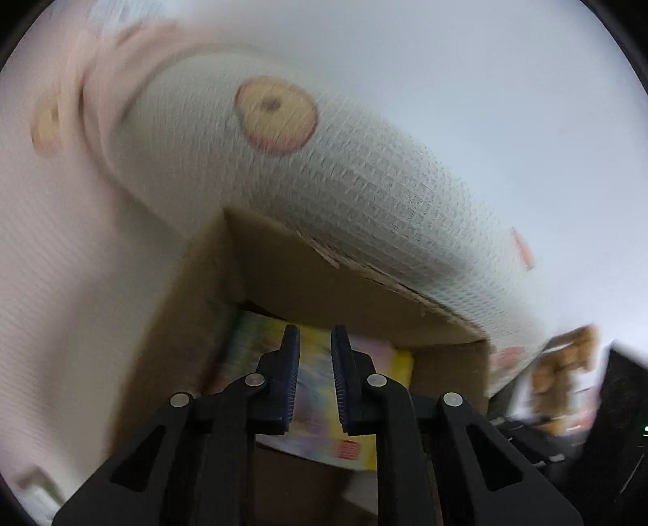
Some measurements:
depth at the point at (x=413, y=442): 0.05m
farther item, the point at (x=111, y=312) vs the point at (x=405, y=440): the point at (x=111, y=312)
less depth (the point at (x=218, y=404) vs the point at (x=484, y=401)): the point at (x=218, y=404)
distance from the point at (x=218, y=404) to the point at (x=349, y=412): 0.05m
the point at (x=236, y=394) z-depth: 0.07m
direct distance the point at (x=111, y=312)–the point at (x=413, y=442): 0.33m
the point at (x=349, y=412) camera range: 0.07m
